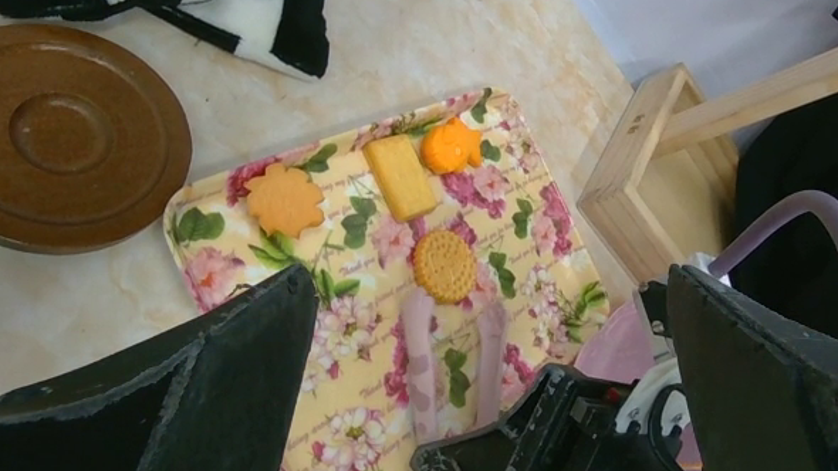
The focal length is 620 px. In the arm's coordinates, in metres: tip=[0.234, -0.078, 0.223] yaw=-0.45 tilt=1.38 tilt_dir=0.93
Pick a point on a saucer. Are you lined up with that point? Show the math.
Saucer: at (46, 134)
Spot straight below the gripper: (173, 362)
Gap right in the picture ~ -0.077 m
Gap up in the picture ~ 0.093 m
Picture right, in the arm's axes = (cos(yaw), sin(yaw)) = (cos(-0.45), sin(-0.45)) = (0.900, -0.435)
Picture up, in the arm's axes = (-sin(yaw), cos(yaw)) = (0.435, 0.900)
Move = gap right * picture right + gap up * picture up = -0.077 * (0.900, -0.435) + 0.093 * (0.435, 0.900) = (-0.029, 0.117) m
Target = tip + move = (0.234, -0.078) + (-0.029, 0.117) = (0.205, 0.039) m
Length of the move = sqrt((-0.029)**2 + 0.117**2) = 0.121 m
Lined up (within 0.02 m)? 0.121 >= 0.02, so no
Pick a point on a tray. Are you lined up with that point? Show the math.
Tray: at (514, 227)
Spot straight below the gripper: (173, 362)
Gap right in the picture ~ 0.226 m
Gap up in the picture ~ 0.126 m
Picture right, in the arm's axes = (cos(yaw), sin(yaw)) = (cos(-0.45), sin(-0.45)) = (0.900, -0.435)
Picture up, in the arm's axes = (-sin(yaw), cos(yaw)) = (0.435, 0.900)
Move = gap right * picture right + gap up * picture up = 0.226 * (0.900, -0.435) + 0.126 * (0.435, 0.900) = (0.258, 0.015) m
Target = tip + move = (0.234, -0.078) + (0.258, 0.015) = (0.492, -0.063) m
Length of the move = sqrt(0.258**2 + 0.015**2) = 0.258 m
Lined up (within 0.02 m)? 0.258 >= 0.02, so no
